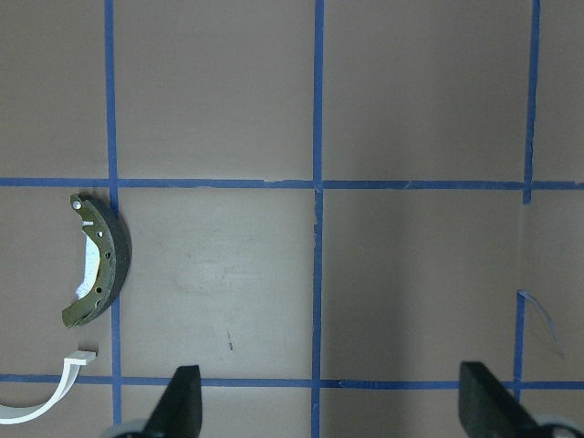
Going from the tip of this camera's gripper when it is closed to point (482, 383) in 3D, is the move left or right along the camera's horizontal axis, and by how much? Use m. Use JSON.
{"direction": "right", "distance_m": 0.044}

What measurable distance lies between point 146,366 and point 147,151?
257 mm

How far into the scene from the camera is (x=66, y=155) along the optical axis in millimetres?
493

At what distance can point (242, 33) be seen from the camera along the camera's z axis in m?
0.479

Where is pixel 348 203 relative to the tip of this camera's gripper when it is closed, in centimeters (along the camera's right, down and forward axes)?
(5.0, -7.7, 33.2)

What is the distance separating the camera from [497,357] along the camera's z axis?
1.650 ft

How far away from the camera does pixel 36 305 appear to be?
507 millimetres

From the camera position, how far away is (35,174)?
0.495 m

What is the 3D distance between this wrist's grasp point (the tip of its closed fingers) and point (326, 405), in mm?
388

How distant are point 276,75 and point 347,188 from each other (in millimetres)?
152

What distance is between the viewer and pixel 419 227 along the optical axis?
1.619 ft

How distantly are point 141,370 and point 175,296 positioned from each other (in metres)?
0.101

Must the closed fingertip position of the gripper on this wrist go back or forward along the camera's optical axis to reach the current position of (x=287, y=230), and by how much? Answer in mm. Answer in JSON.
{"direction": "forward", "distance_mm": 336}

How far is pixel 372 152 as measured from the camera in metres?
0.488

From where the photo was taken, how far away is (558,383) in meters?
0.504

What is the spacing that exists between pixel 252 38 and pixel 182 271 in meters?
0.280

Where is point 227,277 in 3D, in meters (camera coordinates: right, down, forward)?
(-0.079, 0.068, 0.501)

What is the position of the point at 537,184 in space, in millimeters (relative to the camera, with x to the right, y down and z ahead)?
(281, -42, 488)

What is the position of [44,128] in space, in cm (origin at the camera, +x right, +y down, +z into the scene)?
(-29.1, -10.8, 49.1)

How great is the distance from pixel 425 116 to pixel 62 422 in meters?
0.570

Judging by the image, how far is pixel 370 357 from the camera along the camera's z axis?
50.5 centimetres

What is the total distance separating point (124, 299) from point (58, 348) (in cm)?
10.2
